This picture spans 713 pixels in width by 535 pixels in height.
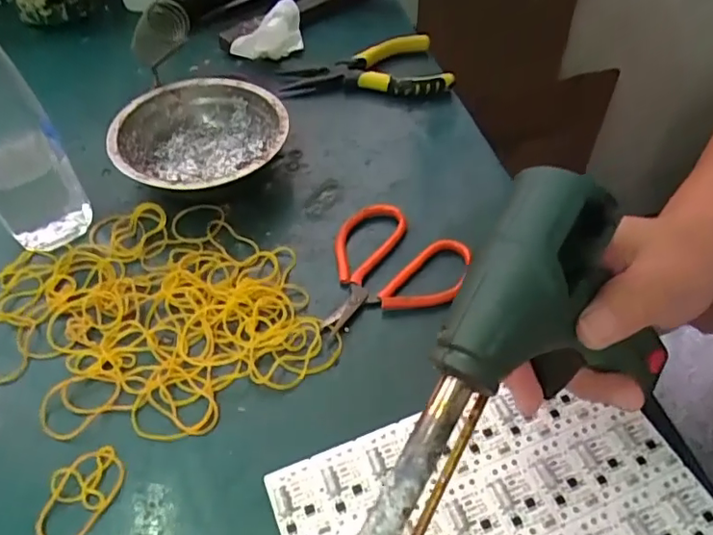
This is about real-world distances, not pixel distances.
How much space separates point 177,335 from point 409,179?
0.206 meters

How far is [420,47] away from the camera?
0.510 meters

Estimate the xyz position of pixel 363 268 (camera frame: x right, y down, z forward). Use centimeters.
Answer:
(0.4, 0.1, 37.0)

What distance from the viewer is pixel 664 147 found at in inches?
41.07

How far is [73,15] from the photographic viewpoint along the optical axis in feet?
1.791

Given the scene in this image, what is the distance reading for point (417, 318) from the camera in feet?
1.175

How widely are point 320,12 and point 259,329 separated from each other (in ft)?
1.086

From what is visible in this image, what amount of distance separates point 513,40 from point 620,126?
0.250m

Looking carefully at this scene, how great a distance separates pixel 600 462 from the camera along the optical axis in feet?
0.963

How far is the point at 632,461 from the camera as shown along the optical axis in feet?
0.966

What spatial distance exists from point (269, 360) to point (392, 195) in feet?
0.524

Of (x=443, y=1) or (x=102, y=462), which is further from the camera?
(x=443, y=1)

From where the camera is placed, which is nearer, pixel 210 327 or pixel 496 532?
pixel 496 532

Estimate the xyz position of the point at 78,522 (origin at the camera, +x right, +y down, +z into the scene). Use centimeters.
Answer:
(-13.5, 12.4, 27.5)

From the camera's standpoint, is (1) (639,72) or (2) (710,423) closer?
(2) (710,423)

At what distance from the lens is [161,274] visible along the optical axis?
370 millimetres

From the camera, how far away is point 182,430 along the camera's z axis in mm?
305

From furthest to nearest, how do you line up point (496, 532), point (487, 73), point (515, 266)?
point (487, 73) > point (496, 532) > point (515, 266)

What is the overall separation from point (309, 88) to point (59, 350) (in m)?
0.288

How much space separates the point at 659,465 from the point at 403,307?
16.2cm

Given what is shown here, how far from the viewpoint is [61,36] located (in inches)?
21.14

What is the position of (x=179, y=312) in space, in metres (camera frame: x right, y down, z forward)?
(-0.110, 0.028, 0.352)

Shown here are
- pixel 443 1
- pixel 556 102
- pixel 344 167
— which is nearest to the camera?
pixel 344 167
